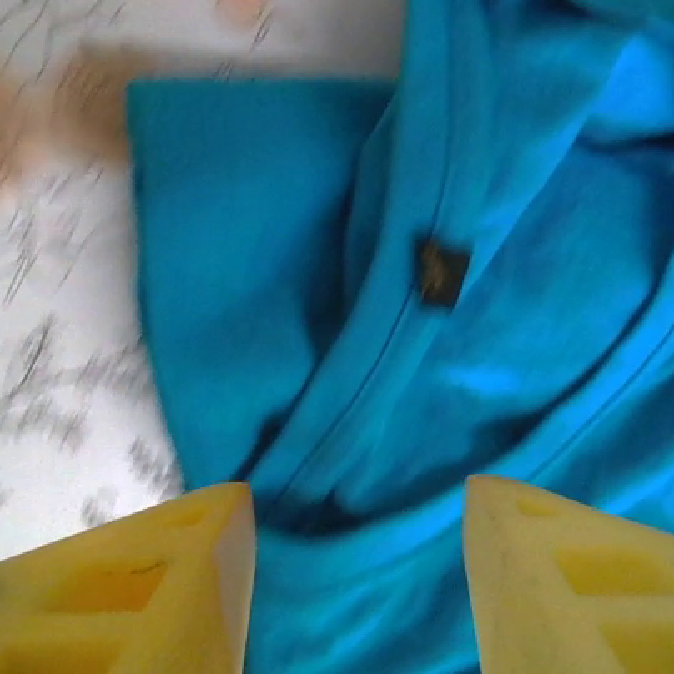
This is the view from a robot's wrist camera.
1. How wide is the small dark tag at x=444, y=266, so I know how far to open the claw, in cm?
1.2 centimetres
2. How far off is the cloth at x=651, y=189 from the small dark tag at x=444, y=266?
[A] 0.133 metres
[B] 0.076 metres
[B] 0.076 metres
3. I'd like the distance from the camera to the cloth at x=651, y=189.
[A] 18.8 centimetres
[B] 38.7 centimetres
[A] 18.8 centimetres
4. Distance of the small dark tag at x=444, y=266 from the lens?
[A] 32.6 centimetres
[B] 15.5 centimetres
[B] 15.5 centimetres
